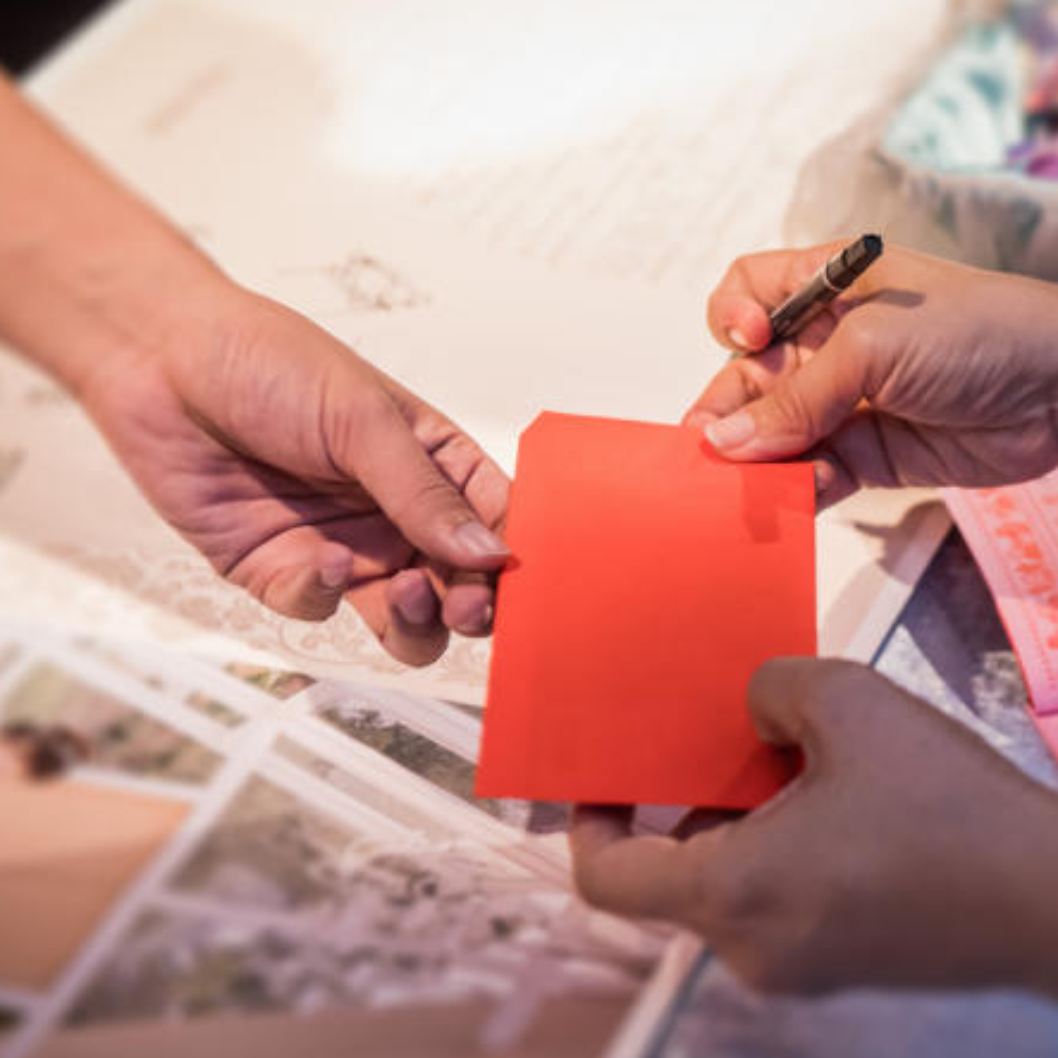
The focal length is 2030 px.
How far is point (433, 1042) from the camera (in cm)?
51.0
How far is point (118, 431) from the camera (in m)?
0.64
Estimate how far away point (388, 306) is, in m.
0.59
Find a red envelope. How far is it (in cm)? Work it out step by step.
Location: (643, 614)
Edge pixels: (605, 801), (677, 428)
Size in the image = √((677 - 605)² + (801 - 428)²) = 380 px
Real size ≈ 10.4 cm
Depth = focal length · real size / size in the image = 2030 · 10.4 / 380 = 55.6 cm
